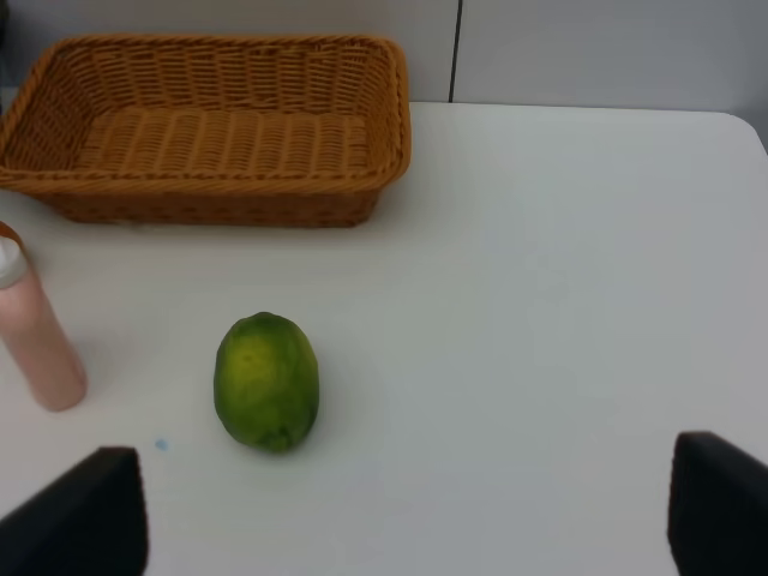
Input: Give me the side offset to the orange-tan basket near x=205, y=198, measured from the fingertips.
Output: Left 11.7 cm.
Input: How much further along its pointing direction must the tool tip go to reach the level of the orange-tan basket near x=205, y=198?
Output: 40.3 cm.
